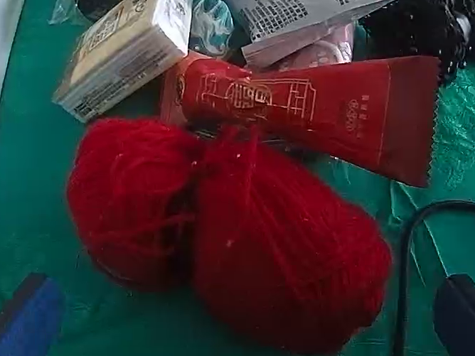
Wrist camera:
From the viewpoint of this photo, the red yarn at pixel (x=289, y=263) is 120 millimeters away.
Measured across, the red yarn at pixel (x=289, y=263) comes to 53 millimeters.
